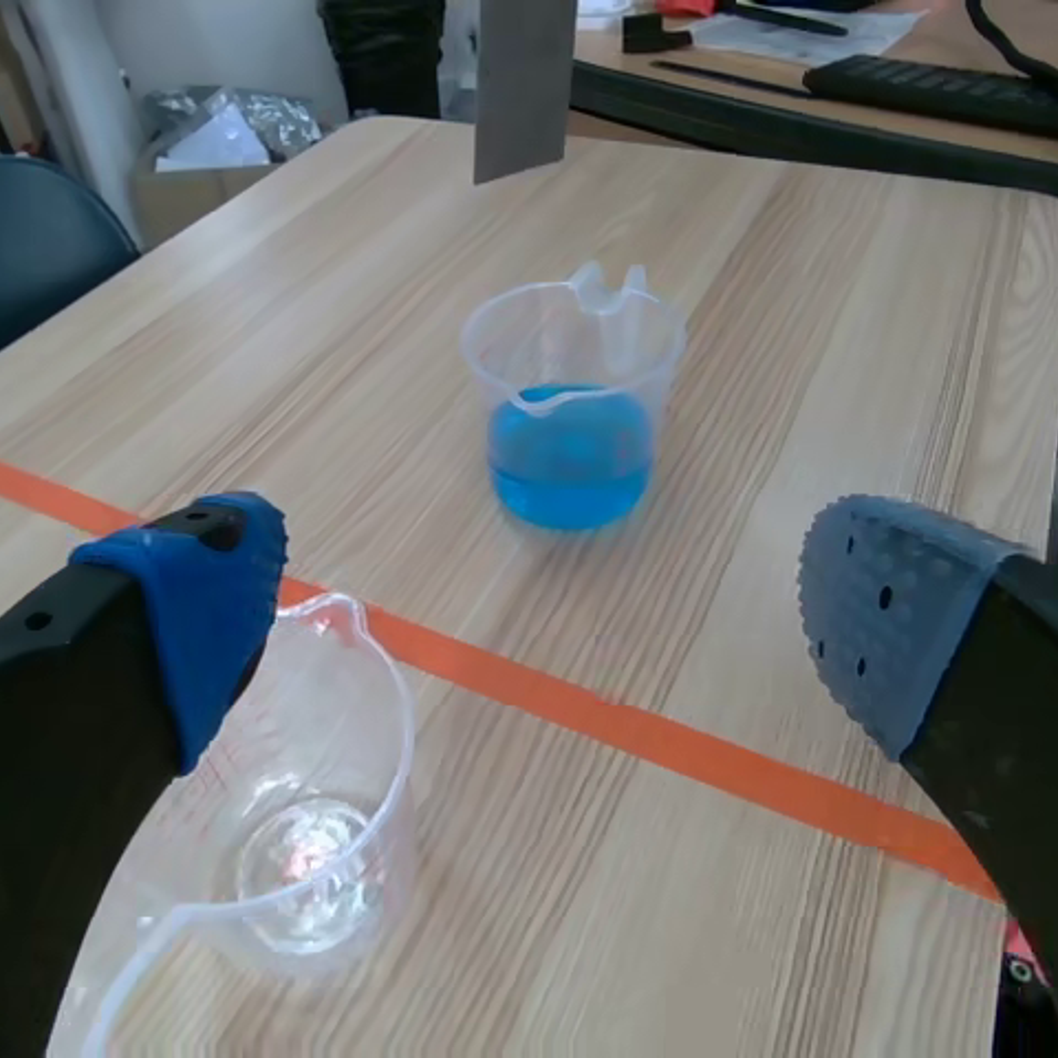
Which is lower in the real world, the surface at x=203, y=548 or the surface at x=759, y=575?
The surface at x=759, y=575

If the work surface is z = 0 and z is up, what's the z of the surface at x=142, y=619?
Around 21.7 cm

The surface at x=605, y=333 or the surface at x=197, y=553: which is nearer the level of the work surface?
The surface at x=605, y=333

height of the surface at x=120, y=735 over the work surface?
Around 21.1 cm

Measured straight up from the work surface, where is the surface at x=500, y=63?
Around 19.3 cm

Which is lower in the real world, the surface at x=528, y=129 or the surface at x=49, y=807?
The surface at x=528, y=129

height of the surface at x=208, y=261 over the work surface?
Around 0.0 cm

